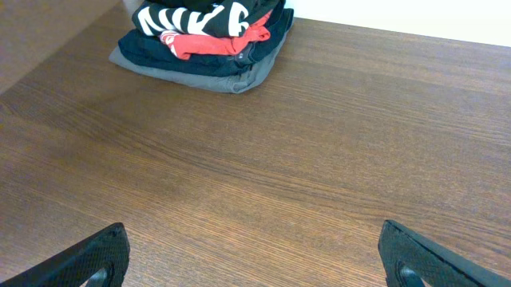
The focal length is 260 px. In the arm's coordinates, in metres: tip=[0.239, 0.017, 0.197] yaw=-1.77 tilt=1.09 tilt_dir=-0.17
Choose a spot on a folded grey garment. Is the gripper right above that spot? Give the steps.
Folded grey garment: at (232, 79)
Where the gripper would land: below the image
Offset right in the image ≈ -0.046 m
Offset up in the image ≈ 0.301 m
Image right, in the arm's axes = (cos(yaw), sin(yaw)) = (cos(-1.77), sin(-1.77)) = (-0.198, -0.980)
Image up, in the arm's axes = (-sin(yaw), cos(yaw)) = (0.980, -0.198)
Move = offset right · image right + offset up · image up = -0.046 · (-0.198, -0.980) + 0.301 · (0.980, -0.198) = (0.304, -0.015) m
Target = tip + move = (0.239, 0.017) + (0.304, -0.015) = (0.543, 0.002) m
Distance to move = √(0.304² + (-0.015)²) = 0.304 m
Lined up (within 0.02 m)? 0.304 ≥ 0.02, so no
